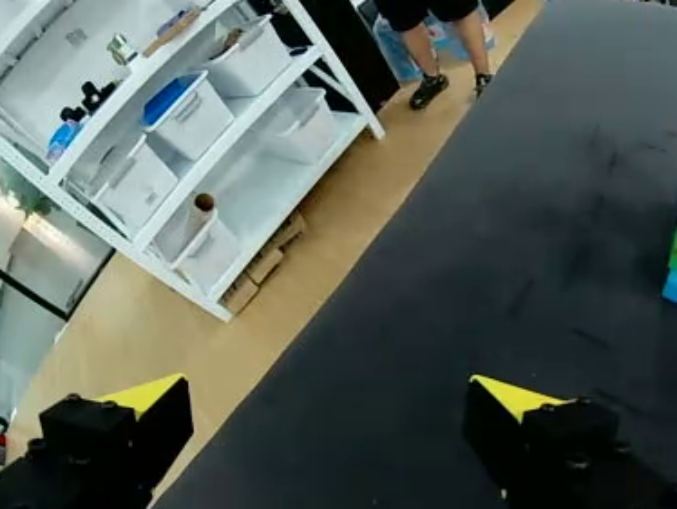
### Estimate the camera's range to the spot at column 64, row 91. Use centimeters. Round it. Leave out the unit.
119

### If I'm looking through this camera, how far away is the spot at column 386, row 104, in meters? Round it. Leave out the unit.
1.89

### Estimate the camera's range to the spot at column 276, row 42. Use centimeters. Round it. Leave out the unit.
130

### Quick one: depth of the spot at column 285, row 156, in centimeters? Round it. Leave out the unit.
170

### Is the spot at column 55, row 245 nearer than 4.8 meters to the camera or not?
yes

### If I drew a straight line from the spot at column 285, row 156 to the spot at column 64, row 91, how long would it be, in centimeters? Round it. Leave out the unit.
107

